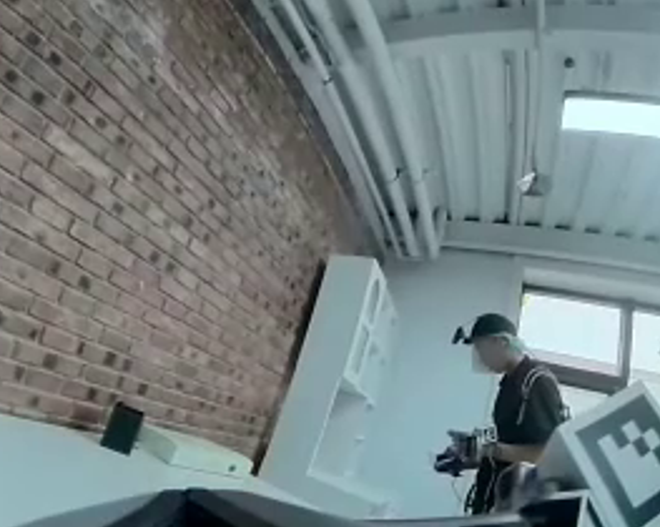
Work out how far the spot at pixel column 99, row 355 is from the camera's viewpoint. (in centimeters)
91.9
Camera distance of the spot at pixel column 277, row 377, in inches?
75.1
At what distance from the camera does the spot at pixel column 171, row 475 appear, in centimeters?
84.9
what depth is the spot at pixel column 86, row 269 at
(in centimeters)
87.0
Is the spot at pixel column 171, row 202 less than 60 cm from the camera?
No
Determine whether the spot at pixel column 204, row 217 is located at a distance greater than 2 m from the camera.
No
